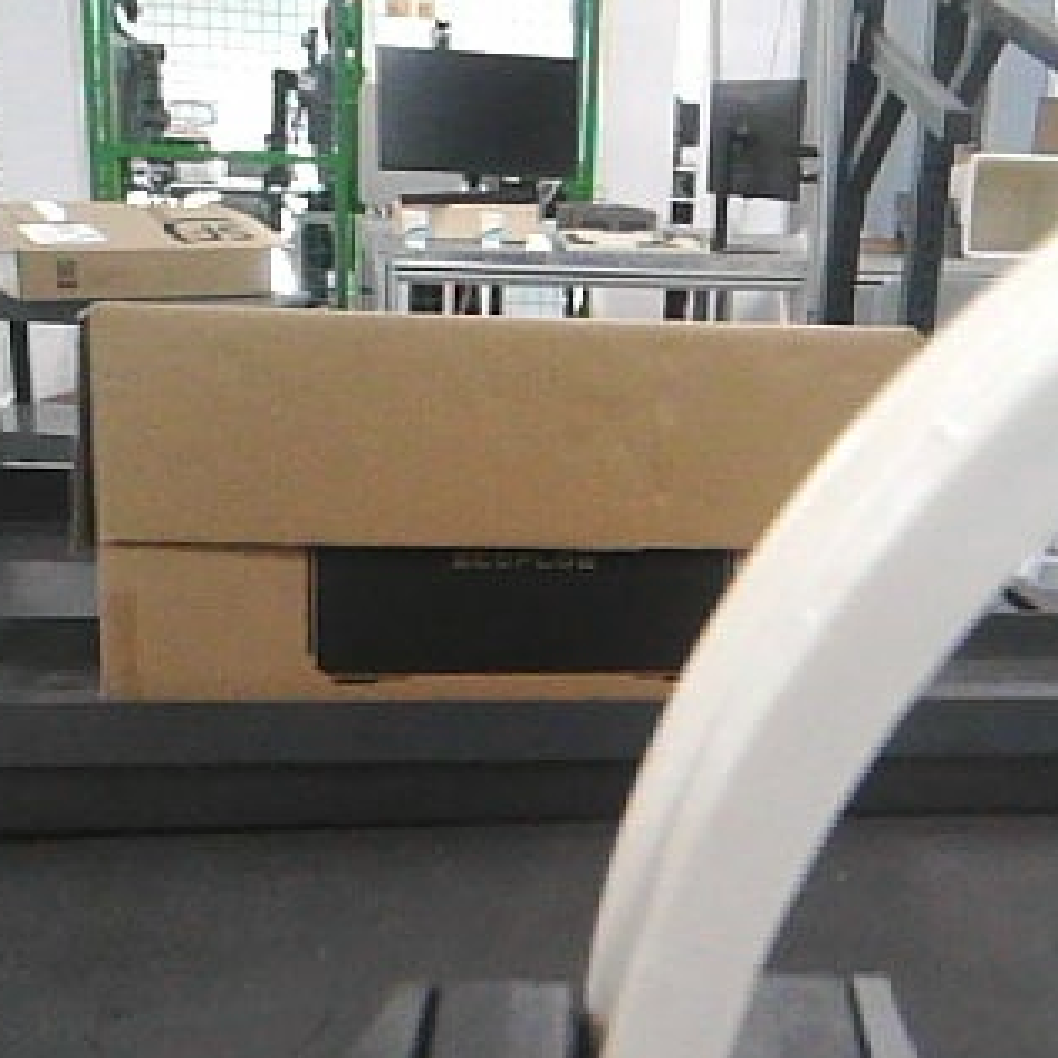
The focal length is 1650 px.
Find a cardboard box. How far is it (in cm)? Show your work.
Position in the image: (299, 467)
Edge pixels: (503, 319), (503, 698)
Size in the image = 698 − 319 = 379 px
True size ≈ 21.5 cm
Depth = focal length × true size / size in the image = 1650 × 21.5 / 379 = 93.6 cm
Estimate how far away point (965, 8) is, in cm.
172.4
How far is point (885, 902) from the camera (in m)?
0.891
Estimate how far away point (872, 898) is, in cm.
89.5
